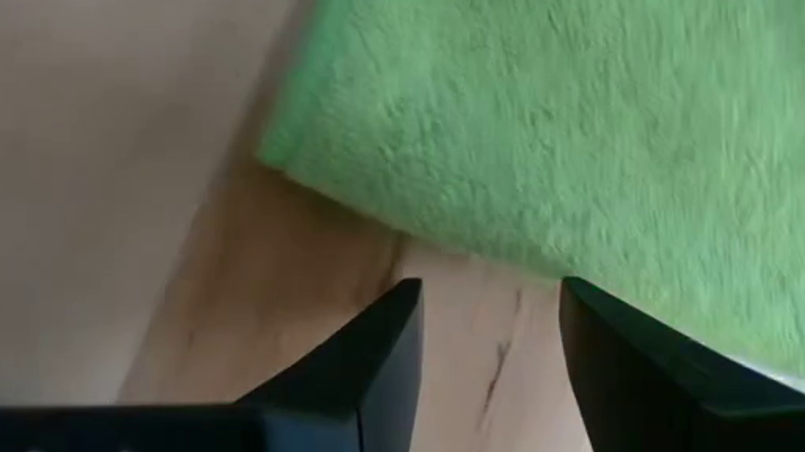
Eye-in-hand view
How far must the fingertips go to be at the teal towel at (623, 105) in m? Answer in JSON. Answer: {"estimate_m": 0.063}
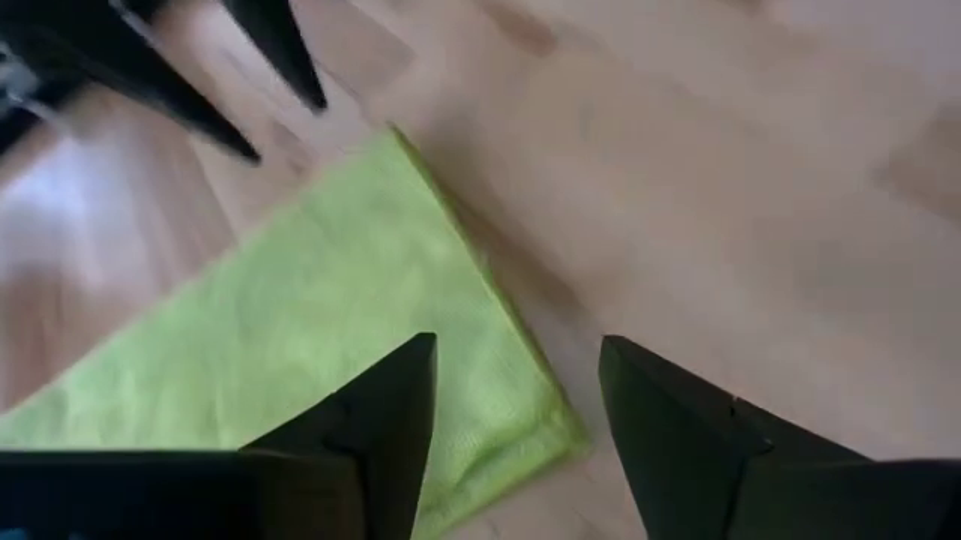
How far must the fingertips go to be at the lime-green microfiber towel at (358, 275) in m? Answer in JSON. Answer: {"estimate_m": 0.105}
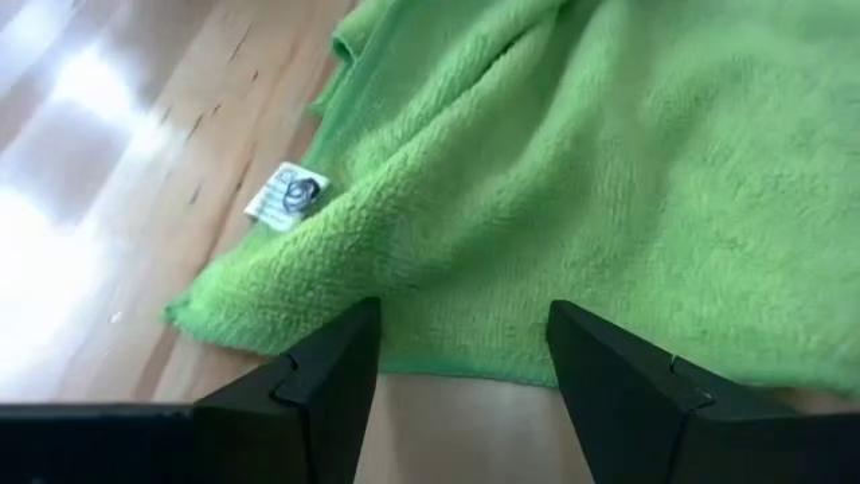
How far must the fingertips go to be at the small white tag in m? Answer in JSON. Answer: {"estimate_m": 0.060}
